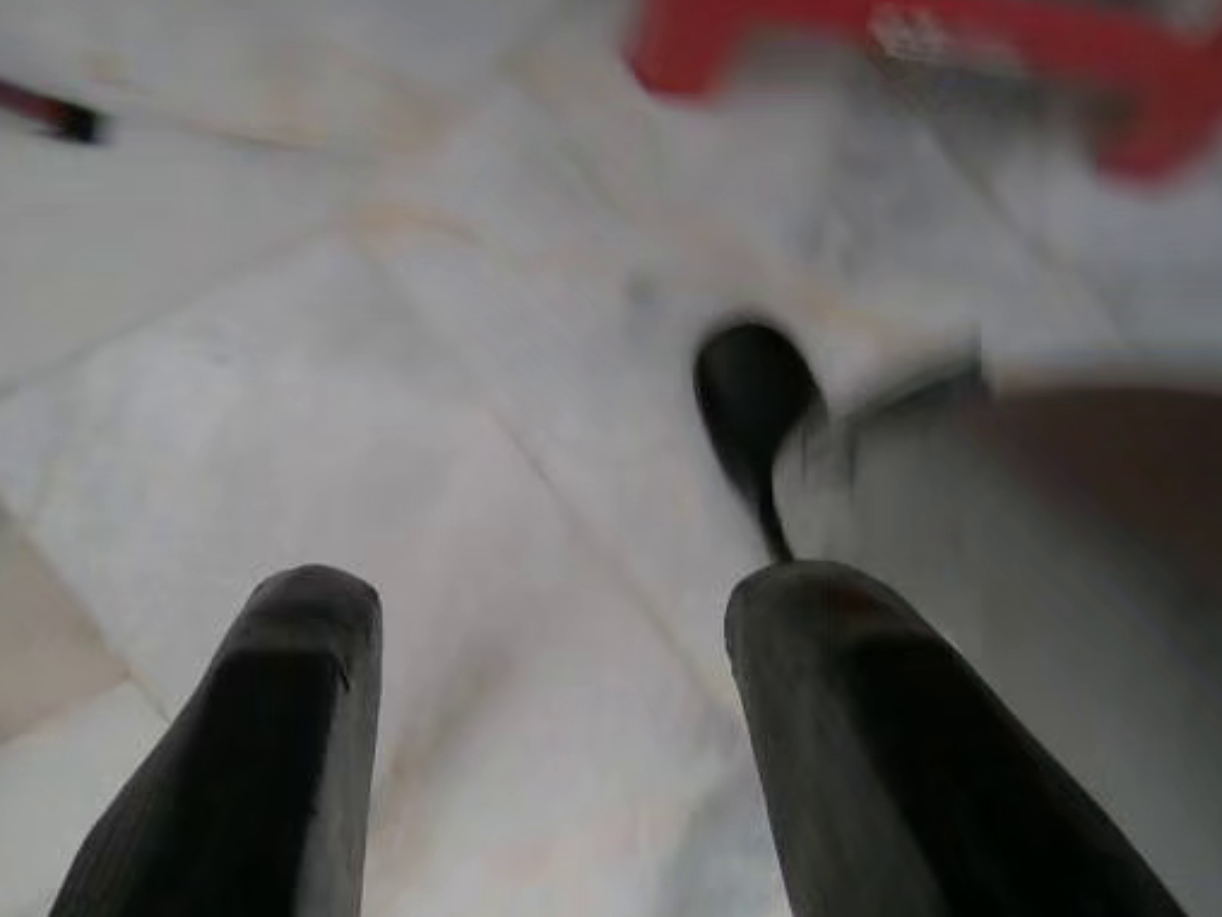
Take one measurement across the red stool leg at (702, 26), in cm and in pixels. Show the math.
Actual span ≈ 5.7 cm
Endpoints: (640, 14), (742, 34)
Span in pixels = √((742 - 640)² + (34 - 14)²) = 104 px
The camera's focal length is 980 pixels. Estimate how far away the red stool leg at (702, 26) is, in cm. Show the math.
Distance = focal length × actual span / span in pixels = 980 × 5.7 / 104 = 53.7 cm
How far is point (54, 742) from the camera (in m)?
0.686
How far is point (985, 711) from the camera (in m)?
0.070
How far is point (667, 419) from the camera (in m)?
0.617
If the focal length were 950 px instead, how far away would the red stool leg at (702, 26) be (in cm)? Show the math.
Distance = focal length × actual span / span in pixels = 950 × 5.7 / 104 = 52.1 cm
